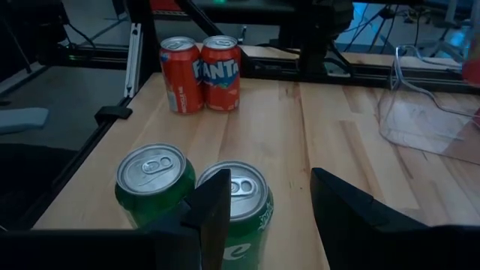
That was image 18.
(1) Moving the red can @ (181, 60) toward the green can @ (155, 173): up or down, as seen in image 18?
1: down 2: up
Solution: 1
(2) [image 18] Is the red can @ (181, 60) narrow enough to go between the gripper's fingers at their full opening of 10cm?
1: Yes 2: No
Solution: 1
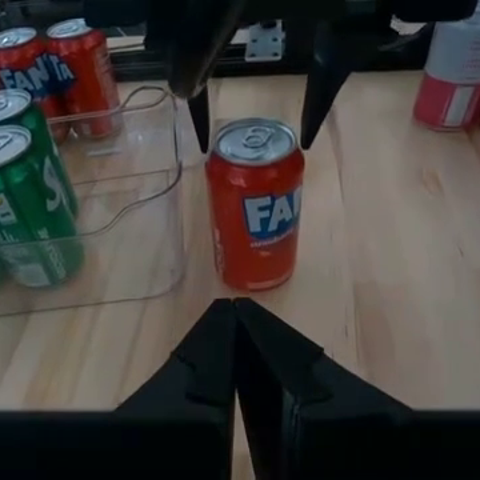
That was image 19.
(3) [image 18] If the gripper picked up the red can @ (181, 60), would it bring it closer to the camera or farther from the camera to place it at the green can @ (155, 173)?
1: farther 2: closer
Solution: 2
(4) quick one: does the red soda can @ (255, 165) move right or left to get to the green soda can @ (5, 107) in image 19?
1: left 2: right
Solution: 1
